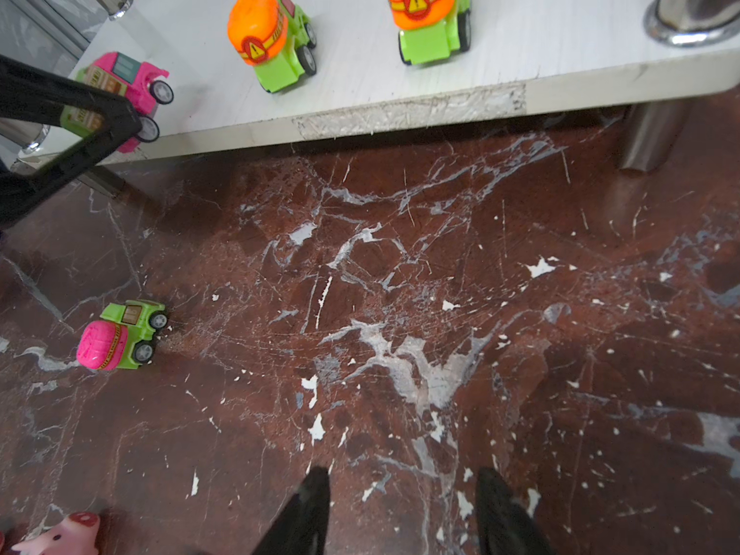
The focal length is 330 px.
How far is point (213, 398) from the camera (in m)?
0.210
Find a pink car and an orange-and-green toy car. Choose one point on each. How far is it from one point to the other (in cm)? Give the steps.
Pink car: pixel (116, 74), depth ≈ 16.8 cm
Orange-and-green toy car: pixel (434, 23), depth ≈ 12.9 cm
Offset across the image ≈ 15.7 cm
Depth offset = 16.8 - 12.9 = 3.9 cm
Total distance = √(offset across the image² + depth offset²) = √(15.7² + 3.9²) = 16.2 cm
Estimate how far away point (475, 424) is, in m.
0.153
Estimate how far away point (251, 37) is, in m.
0.152
